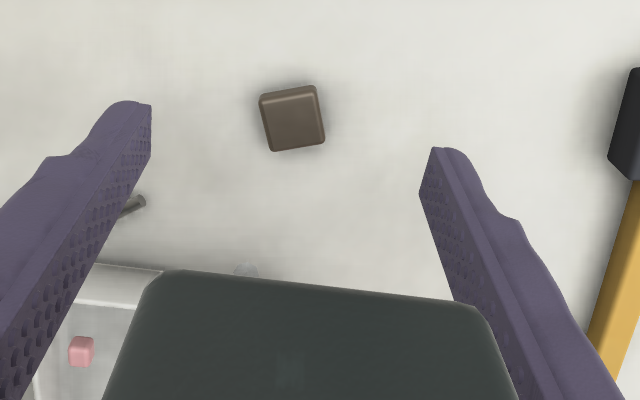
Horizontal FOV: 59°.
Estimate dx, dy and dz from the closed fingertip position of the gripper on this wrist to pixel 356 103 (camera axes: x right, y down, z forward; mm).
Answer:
(21, -19, 29)

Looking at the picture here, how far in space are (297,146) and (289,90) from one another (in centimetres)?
1.9

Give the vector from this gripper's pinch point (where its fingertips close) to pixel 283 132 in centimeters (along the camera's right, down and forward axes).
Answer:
(-0.4, -0.8, 2.5)

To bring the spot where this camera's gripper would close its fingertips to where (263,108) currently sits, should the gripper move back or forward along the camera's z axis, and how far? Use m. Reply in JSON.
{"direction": "forward", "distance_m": 0.020}

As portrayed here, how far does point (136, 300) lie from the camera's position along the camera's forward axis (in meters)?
0.210

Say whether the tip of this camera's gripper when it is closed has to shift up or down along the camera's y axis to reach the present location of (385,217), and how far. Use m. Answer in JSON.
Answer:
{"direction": "down", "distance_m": 0.021}

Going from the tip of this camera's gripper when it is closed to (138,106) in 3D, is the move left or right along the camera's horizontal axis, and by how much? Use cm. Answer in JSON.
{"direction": "left", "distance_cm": 4.1}

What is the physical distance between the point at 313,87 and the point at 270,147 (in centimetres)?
2.5

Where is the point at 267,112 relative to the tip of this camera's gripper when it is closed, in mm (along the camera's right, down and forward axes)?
(-9, -15, 21)

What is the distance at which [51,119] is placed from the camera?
197mm

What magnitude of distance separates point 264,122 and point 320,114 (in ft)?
0.062

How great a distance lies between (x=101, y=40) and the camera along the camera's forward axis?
18.4cm

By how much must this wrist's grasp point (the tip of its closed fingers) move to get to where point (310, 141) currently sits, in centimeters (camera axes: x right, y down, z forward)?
(0.5, -0.6, 2.7)

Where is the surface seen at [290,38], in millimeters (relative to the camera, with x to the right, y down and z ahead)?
(-10, -52, 185)

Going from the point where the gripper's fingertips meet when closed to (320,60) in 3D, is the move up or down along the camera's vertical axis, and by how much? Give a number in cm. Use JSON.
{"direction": "up", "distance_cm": 3.2}

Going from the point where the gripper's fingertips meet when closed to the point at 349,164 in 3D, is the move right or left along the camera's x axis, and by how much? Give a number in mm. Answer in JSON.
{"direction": "right", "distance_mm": 19}

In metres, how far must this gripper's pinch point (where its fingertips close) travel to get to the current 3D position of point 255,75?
0.038

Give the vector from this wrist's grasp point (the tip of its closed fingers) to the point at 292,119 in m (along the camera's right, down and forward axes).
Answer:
(-0.001, -0.013, 0.023)

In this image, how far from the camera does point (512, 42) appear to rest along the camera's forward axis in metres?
0.187

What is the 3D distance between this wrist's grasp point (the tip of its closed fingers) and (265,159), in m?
0.040
